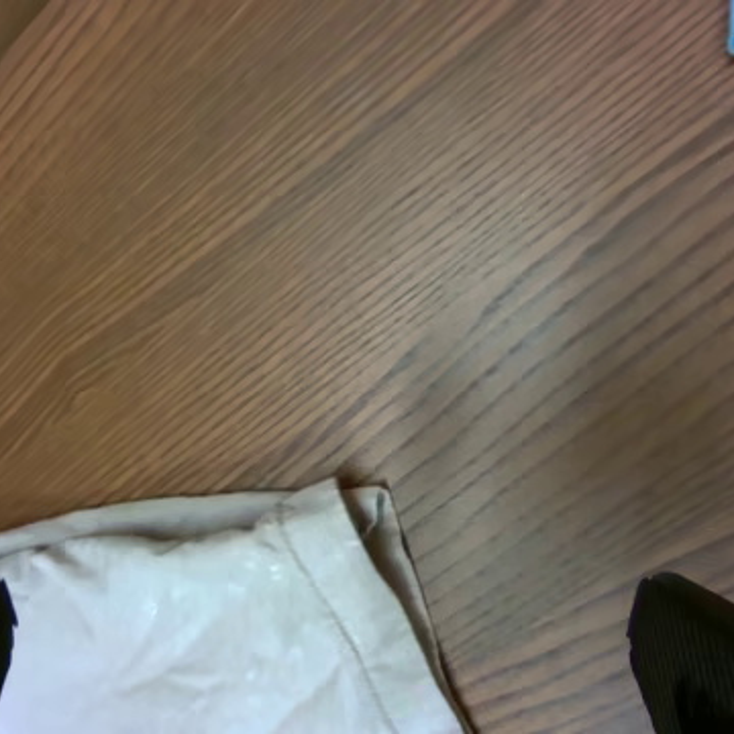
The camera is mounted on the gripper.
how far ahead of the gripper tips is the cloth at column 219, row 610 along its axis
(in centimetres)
16.1
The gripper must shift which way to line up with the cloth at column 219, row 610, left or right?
left
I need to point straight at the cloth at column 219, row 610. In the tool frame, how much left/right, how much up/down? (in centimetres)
4.8 to the left; 16.1 down
